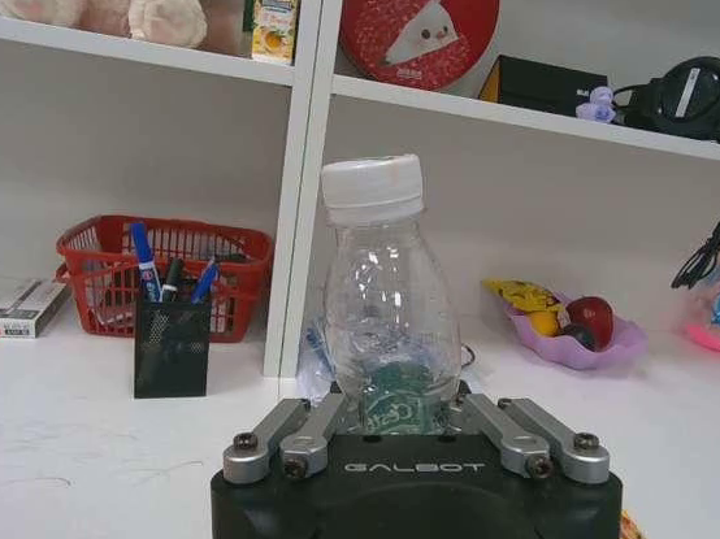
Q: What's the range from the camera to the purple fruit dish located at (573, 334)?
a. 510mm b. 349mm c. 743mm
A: c. 743mm
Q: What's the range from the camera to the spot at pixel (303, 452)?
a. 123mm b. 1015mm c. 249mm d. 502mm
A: a. 123mm
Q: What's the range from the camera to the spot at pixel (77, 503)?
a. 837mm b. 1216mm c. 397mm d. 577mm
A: c. 397mm
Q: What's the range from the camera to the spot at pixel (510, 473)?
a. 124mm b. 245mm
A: a. 124mm
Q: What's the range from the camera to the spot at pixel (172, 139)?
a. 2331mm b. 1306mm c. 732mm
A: c. 732mm
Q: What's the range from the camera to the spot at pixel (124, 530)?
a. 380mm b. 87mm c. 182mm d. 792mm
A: a. 380mm
